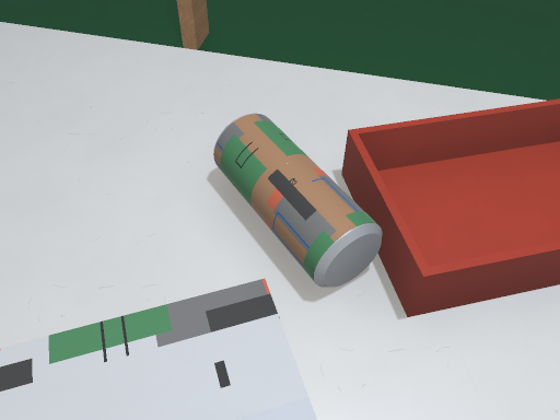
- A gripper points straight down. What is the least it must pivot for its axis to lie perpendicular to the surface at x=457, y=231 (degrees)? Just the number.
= 0
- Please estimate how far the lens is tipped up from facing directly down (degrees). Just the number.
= 42
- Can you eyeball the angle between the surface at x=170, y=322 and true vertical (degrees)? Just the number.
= 90
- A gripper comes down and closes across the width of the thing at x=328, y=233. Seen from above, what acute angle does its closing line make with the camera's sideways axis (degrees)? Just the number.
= 35
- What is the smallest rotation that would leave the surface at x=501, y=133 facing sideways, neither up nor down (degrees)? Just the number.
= 0
